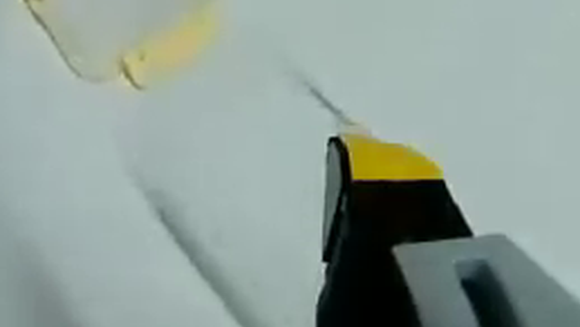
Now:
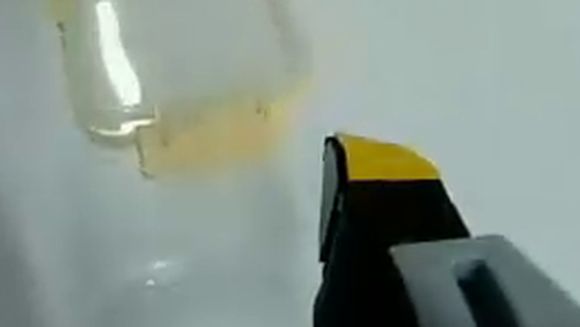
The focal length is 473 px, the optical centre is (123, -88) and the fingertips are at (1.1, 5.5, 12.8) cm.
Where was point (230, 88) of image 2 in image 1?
[170, 16]
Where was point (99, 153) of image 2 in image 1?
[99, 86]
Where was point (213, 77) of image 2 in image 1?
[156, 15]
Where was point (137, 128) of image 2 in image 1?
[120, 59]
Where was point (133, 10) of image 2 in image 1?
out of view
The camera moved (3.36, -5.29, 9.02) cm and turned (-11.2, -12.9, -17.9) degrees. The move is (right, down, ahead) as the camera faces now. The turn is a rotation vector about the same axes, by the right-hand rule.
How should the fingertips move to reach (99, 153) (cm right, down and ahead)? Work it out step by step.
Same point in image 1: (99, 86)
Lens distortion: too large to triangulate
Depth by eye ≈ 18.0 cm
Right of the camera ≈ -1.0 cm
Down from the camera ≈ 10.1 cm
Offset = (right, down, depth) - fingertips = (-1.0, 10.1, 18.0) - (1.1, 5.5, 12.8) = (-2.1, 4.6, 5.2) cm
Is that point where the fingertips would close? no
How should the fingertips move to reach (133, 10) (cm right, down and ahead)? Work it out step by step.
Same point in image 1: out of view, so can't triangulate
Depth by eye ≈ 22.5 cm
Right of the camera = (x - centre x) · depth / focal length = (133 - 123) · 22.5 / 473 = 0.5 cm
Down from the camera = (y - centre y) · depth / focal length = (10 - (-88)) · 22.5 / 473 = 4.7 cm
Offset = (right, down, depth) - fingertips = (0.5, 4.7, 22.5) - (1.1, 5.5, 12.8) = (-0.6, -0.8, 9.7) cm
Is that point where the fingertips would close? no
